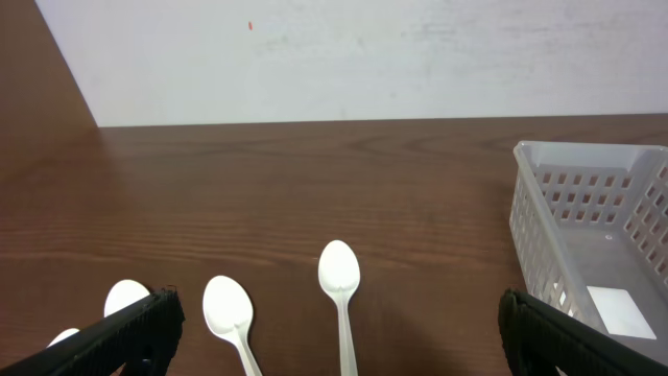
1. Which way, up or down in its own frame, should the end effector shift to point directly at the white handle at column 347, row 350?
down
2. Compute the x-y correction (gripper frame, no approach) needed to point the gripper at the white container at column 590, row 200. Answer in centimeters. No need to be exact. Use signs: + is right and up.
(26, -9)
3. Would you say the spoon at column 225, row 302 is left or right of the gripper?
left
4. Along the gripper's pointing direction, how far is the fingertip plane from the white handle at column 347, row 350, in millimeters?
106
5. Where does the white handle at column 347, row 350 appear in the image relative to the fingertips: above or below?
below
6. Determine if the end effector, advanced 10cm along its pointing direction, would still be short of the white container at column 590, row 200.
yes
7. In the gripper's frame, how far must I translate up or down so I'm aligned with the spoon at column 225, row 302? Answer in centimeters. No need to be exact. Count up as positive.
-14
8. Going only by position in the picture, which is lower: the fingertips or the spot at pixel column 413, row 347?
the spot at pixel column 413, row 347
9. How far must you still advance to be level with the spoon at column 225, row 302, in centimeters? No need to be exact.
15
